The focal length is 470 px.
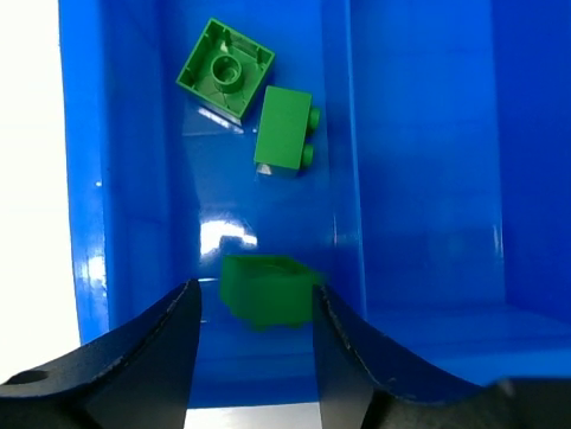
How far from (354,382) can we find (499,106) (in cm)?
18.9

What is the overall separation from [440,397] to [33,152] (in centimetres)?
22.0

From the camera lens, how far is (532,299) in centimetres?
21.0

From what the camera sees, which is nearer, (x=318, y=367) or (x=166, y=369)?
(x=166, y=369)

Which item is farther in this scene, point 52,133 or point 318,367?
point 52,133

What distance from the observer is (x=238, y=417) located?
8.73 inches

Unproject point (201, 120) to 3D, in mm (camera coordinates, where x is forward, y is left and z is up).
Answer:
(220, 39, 44)

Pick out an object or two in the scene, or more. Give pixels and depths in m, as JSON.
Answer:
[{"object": "blurred green lego", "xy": [269, 288], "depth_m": 0.169}]

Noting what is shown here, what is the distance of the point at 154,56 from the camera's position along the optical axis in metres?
0.204

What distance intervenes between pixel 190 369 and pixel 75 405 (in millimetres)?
80

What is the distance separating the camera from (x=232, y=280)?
0.190 meters

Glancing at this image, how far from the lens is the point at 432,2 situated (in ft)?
0.743

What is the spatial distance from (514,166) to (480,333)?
8.2 centimetres

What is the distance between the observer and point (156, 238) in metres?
0.190

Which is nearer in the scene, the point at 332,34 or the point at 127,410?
the point at 127,410

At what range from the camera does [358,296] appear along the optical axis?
173mm

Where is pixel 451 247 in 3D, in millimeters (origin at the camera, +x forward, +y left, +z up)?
(224, -80, -16)

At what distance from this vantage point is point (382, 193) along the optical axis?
0.733 feet
